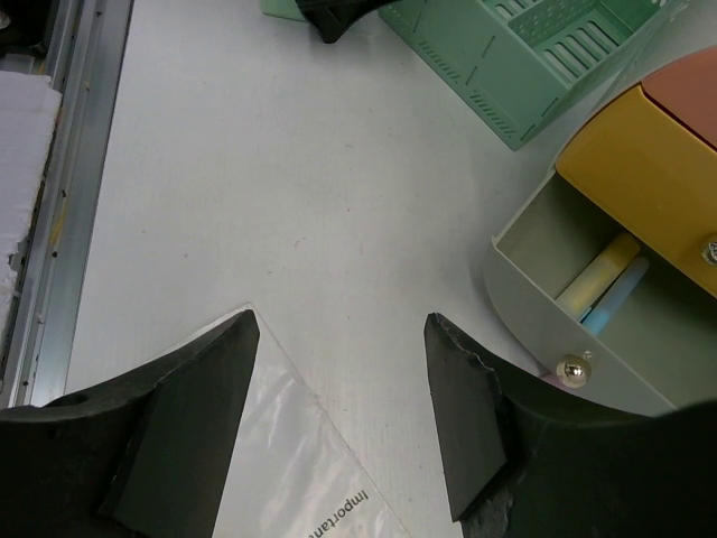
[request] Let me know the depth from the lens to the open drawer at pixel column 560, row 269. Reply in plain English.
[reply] The open drawer at pixel column 560, row 269 appears at a camera distance of 37.8 cm.
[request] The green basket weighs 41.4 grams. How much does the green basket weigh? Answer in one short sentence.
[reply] The green basket weighs 41.4 grams.
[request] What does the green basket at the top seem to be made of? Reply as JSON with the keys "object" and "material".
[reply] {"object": "green basket", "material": "plastic"}
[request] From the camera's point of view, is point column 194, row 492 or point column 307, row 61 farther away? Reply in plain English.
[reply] Of the pair point column 307, row 61 and point column 194, row 492, the one farther out is point column 307, row 61.
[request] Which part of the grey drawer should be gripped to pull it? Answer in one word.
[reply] Knob
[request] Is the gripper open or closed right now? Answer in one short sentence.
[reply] The gripper is open, with a clear gap between its two fingers.
